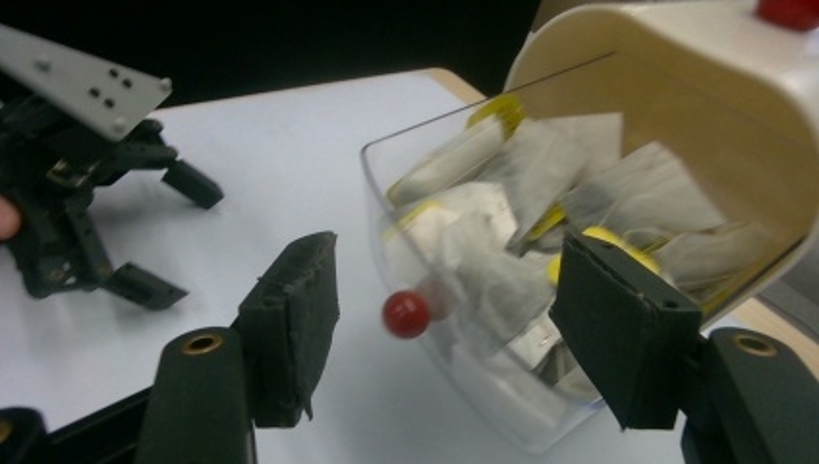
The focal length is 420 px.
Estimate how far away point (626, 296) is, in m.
0.07
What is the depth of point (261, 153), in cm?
39.4
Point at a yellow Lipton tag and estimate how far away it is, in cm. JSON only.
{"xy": [505, 107], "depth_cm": 18.5}
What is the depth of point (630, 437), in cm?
26.1
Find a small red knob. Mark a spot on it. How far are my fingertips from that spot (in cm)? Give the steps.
Where the fingertips would meet: pixel (442, 256), depth ≈ 11.2 cm
Small red knob: pixel (404, 312), depth ≈ 14.6 cm
Ahead = object depth - fingertip depth = 14.6 - 11.2 = 3.4 cm
Right of the fingertips ≈ -1.0 cm
Down from the fingertips ≈ 2.1 cm
Distance = √(ahead² + right² + down²) = √(3.4² + (-1.0)² + 2.1²) = 4.1 cm
